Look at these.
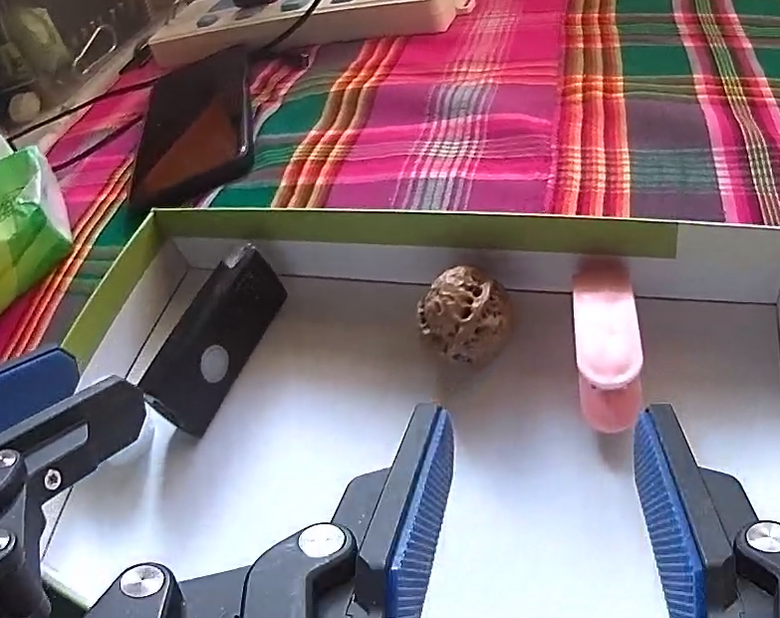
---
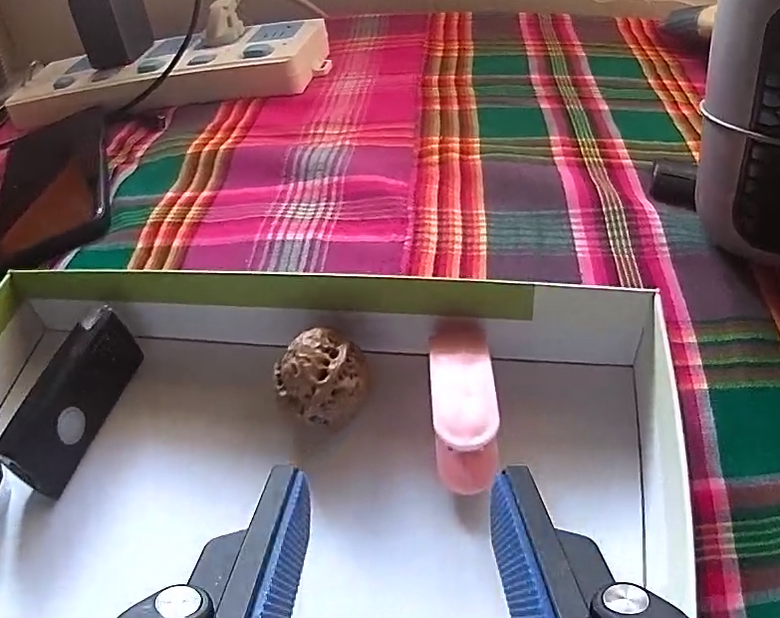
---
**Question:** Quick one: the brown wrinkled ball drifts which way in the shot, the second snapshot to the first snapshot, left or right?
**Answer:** right

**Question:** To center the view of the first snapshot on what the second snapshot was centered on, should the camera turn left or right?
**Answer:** right

